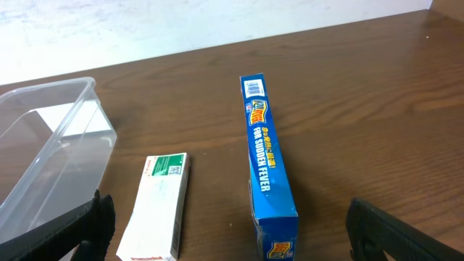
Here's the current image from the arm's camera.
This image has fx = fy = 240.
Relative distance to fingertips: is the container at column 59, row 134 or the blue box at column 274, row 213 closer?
the blue box
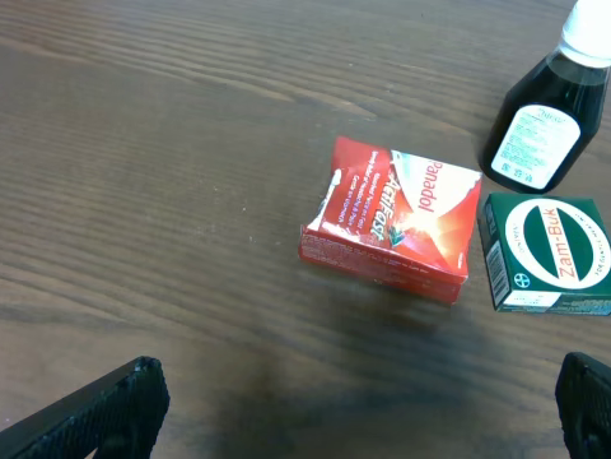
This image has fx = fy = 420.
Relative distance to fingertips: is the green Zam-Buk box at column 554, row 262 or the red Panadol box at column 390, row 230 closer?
the red Panadol box
